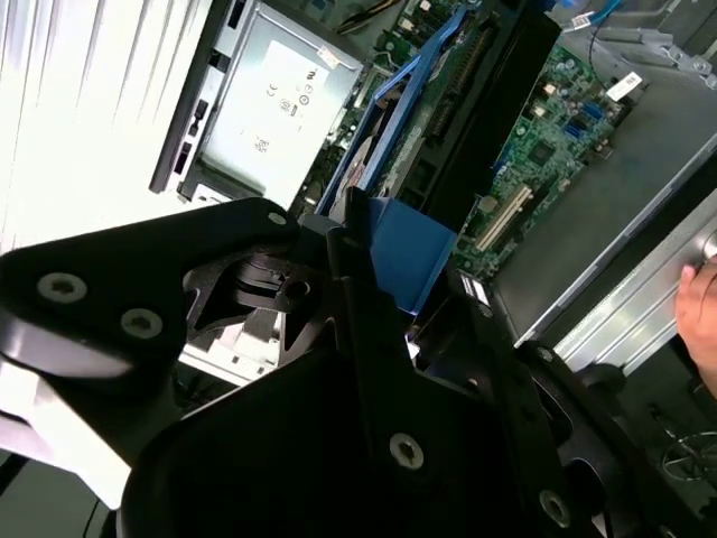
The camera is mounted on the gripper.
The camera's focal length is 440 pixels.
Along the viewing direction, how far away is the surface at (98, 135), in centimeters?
Approx. 49.1 cm

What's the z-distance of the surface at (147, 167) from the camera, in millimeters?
Approx. 507 mm

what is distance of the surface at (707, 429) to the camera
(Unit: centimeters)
Approx. 163.6 cm

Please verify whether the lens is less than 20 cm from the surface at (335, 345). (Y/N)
Y

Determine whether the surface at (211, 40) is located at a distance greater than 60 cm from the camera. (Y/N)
N

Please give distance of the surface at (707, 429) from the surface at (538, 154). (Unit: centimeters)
Approx. 177.8 cm

